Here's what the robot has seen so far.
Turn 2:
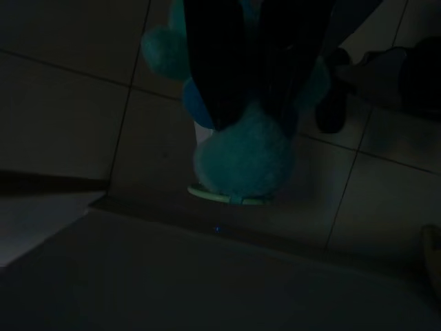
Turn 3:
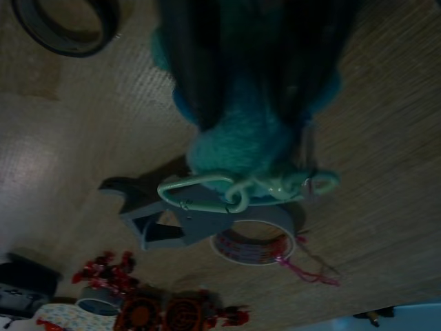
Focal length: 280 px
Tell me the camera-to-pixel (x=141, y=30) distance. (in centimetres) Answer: Depth: 17.7 centimetres.
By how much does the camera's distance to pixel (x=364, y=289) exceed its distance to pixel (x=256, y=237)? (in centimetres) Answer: by 9.1 centimetres
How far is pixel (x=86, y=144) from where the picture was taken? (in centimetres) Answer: Close to 25.9 centimetres.
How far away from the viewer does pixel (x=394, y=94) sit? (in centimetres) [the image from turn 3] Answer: That's 19.3 centimetres.
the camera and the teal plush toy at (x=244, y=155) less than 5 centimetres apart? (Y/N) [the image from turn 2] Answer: N
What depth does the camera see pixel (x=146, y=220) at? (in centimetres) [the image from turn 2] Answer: Around 60.7 centimetres.
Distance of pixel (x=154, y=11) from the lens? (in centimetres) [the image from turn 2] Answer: I'd estimate 61.5 centimetres.
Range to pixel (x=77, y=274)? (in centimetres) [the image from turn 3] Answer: It's about 48.0 centimetres away.
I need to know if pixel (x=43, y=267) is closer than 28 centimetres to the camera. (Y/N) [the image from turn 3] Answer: N
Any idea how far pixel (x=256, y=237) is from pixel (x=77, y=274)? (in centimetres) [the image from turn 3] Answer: Around 33.6 centimetres, point to point.
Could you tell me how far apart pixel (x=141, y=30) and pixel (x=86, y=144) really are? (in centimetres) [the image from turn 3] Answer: About 12.9 centimetres, straight-line.
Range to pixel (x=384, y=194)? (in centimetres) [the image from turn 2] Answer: 64.8 centimetres from the camera.
